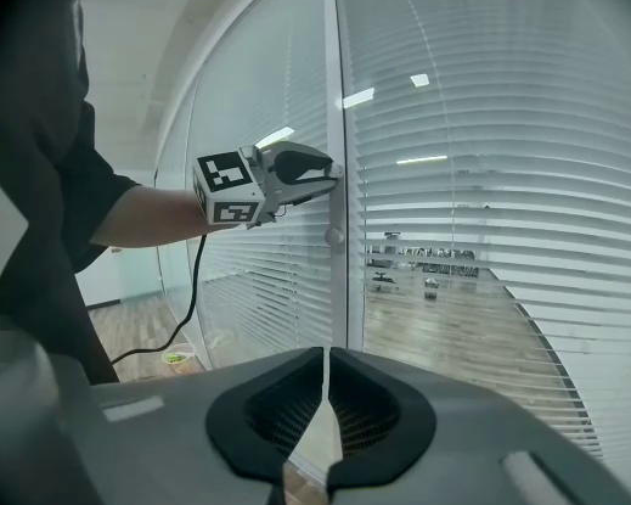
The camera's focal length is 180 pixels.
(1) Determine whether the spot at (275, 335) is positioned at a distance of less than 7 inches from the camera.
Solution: No
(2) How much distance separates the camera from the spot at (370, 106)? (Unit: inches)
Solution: It's roughly 10.4 inches from the lens.
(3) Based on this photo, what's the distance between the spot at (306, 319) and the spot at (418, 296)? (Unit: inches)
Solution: Somewhere around 8.7 inches.
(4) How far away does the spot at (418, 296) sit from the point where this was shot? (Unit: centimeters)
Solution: 24.4 centimeters.
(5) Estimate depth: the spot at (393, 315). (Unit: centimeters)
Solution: Roughly 26.6 centimeters.
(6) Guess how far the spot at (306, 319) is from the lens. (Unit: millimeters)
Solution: About 361 millimeters.
